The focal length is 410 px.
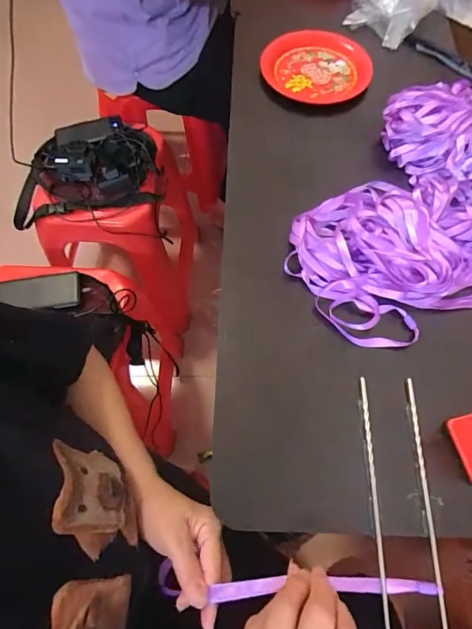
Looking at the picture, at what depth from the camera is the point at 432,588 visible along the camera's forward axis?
0.347 meters

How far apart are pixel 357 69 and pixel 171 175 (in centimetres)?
78.8

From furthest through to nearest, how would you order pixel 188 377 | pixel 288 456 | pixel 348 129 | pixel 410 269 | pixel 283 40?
pixel 188 377 > pixel 283 40 > pixel 348 129 > pixel 410 269 > pixel 288 456

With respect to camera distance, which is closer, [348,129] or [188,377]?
[348,129]

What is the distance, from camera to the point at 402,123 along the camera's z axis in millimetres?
544

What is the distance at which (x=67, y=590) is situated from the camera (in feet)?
0.924

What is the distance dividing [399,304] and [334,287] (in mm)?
74

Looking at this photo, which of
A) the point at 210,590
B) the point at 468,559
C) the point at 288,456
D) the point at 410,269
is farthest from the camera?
the point at 468,559

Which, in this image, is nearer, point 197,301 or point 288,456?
point 288,456

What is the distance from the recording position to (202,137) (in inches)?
48.83

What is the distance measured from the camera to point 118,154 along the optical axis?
0.934 m

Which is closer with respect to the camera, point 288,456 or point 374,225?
point 288,456

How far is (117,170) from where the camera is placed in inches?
36.51

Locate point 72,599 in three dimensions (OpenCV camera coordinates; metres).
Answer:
(-0.113, 0.198, 0.284)

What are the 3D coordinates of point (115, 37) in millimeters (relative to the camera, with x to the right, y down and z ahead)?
(-283, -651, 960)

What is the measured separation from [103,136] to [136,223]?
0.230 m

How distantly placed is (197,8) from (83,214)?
20.82 inches

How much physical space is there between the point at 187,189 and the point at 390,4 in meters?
0.854

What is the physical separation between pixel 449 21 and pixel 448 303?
0.543 m

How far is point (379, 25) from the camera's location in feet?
2.262

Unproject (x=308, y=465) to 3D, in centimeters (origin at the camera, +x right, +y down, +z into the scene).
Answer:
(7.1, 14.8, 39.9)

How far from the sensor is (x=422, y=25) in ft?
2.232

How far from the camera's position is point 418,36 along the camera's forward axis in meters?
0.693
